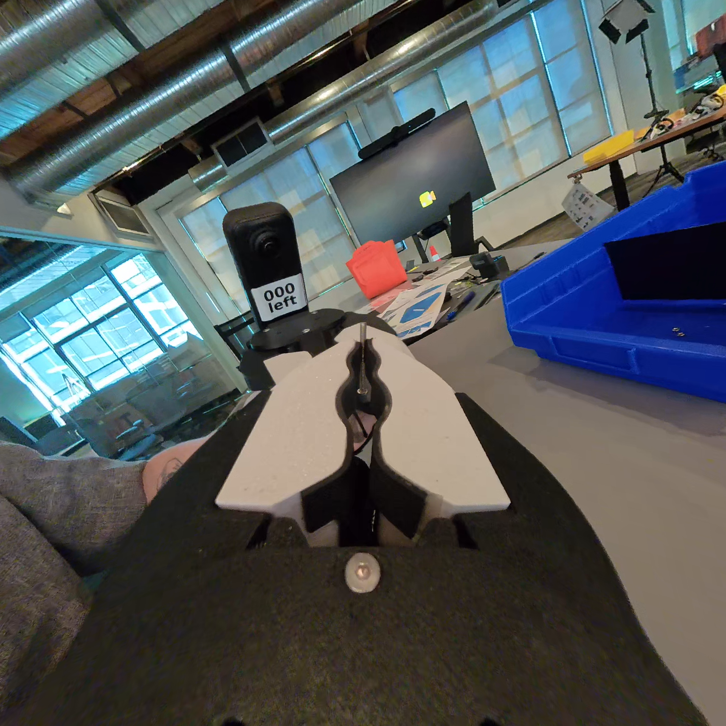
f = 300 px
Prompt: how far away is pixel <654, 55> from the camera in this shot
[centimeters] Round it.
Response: 426

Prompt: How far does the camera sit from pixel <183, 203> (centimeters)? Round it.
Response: 443

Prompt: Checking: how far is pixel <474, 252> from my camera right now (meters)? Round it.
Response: 2.16

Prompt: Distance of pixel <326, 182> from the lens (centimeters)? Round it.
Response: 470

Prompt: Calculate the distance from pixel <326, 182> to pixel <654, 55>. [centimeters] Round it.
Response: 491

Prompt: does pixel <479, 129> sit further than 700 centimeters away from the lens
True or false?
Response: False.

